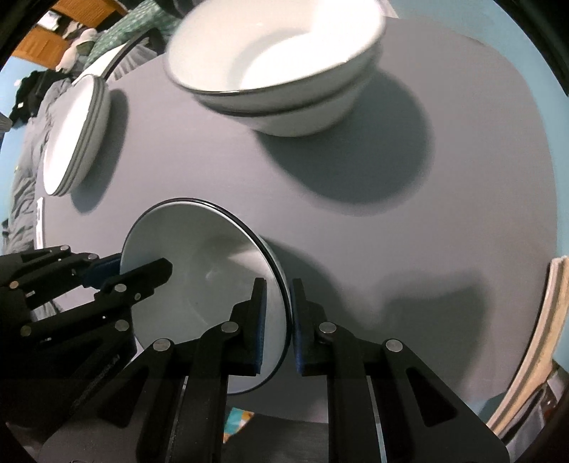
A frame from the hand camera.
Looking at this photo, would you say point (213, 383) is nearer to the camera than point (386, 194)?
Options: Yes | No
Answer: Yes
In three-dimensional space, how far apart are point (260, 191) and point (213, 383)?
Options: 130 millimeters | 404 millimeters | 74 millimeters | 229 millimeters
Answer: 130 millimeters
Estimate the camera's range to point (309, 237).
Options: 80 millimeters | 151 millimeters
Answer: 151 millimeters
